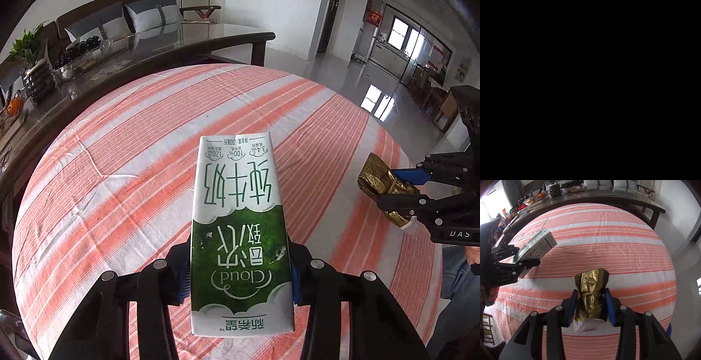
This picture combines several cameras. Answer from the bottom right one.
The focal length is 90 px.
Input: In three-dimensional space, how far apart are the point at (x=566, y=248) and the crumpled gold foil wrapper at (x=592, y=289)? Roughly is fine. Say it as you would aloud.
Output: thirteen centimetres
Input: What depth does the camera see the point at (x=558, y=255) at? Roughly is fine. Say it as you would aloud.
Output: nineteen centimetres
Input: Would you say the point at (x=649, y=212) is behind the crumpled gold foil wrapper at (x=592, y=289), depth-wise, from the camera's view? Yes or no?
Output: yes
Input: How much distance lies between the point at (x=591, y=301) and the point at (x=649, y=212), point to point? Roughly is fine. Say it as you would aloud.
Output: two hundred twenty-three centimetres
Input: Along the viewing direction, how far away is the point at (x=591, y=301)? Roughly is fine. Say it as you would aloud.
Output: ten centimetres
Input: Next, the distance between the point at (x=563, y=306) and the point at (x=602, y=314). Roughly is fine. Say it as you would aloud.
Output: five centimetres
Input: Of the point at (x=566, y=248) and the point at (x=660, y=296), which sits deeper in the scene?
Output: the point at (x=566, y=248)
